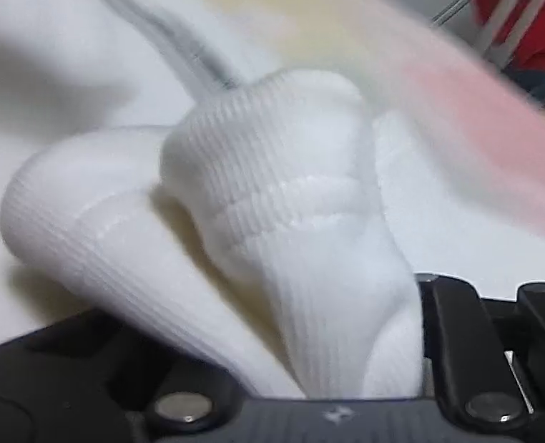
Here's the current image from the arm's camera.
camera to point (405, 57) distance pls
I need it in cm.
About 52.7 centimetres.
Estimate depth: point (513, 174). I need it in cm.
The depth is 43.7 centimetres.
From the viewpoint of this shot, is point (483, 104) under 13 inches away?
no
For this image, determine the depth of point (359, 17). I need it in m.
It's roughly 0.555 metres from the lens.
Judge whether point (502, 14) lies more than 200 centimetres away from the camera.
no
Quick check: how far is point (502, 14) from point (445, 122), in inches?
The distance is about 33.5 inches.
